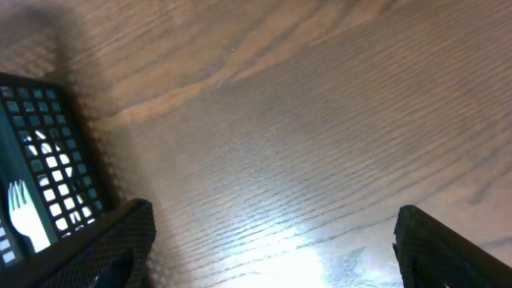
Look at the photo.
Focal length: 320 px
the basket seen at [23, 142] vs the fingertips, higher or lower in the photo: higher
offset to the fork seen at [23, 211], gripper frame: left 24.0 cm, down 14.3 cm, forward 16.2 cm
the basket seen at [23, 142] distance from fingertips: 23.2 cm
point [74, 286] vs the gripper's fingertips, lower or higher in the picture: lower
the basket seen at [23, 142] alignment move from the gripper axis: left 18.6 cm, down 4.7 cm
